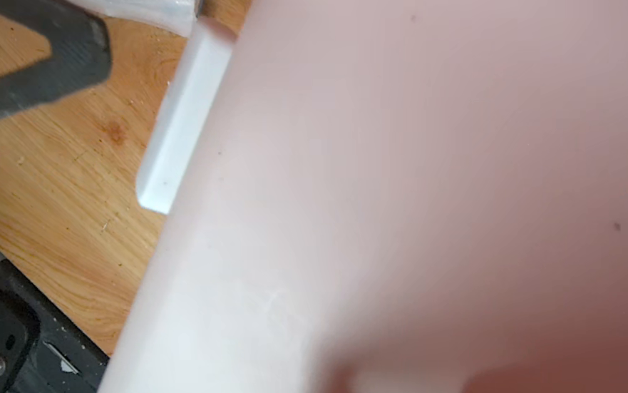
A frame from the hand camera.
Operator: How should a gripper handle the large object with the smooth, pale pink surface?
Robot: Grip it gently but securely, so the smooth surface doesn't slip or get scratched.
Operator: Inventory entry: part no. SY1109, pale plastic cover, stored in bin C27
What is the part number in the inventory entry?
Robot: SY1109
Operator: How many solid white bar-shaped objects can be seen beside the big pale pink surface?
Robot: Just one
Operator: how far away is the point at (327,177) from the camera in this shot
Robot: I'd say 104 millimeters.
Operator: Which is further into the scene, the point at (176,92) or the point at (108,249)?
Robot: The point at (108,249) is deeper.
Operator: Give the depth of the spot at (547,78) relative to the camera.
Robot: I'd say 86 millimeters.
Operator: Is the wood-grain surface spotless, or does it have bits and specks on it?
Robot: It has bits and specks on it
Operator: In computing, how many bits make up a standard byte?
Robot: Eight bits
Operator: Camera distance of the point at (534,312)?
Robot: About 90 millimeters.
